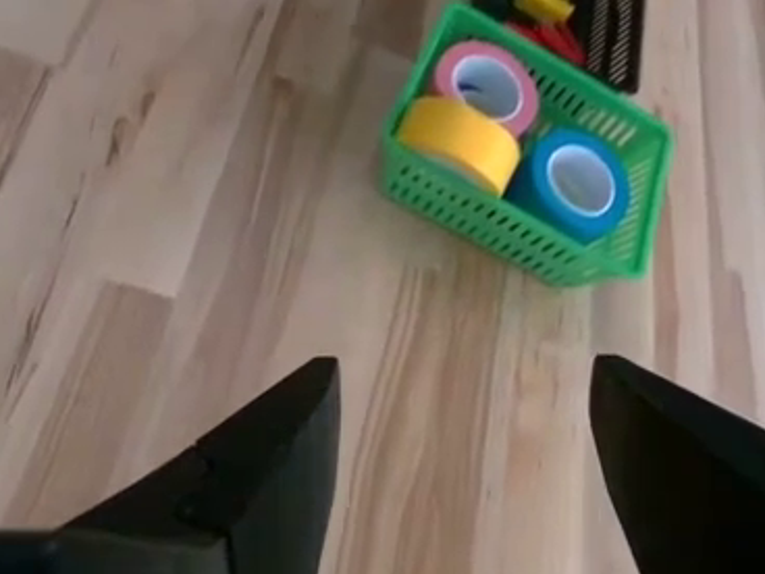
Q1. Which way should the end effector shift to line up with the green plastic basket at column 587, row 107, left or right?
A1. Right, that's it.

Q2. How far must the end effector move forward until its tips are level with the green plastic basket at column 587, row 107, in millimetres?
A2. Approx. 306 millimetres.

